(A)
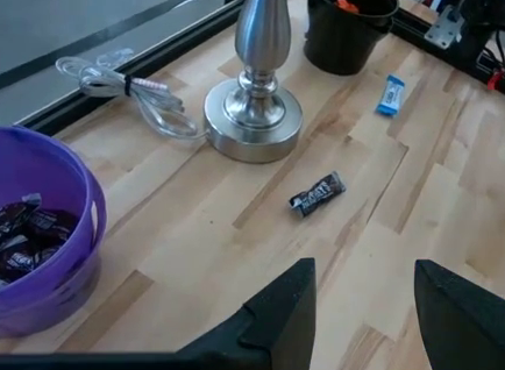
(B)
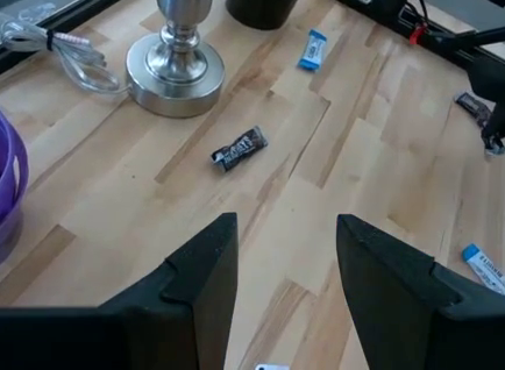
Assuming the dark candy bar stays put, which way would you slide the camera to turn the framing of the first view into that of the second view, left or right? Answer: right
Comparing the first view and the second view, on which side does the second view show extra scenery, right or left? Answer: right
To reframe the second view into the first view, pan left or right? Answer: left
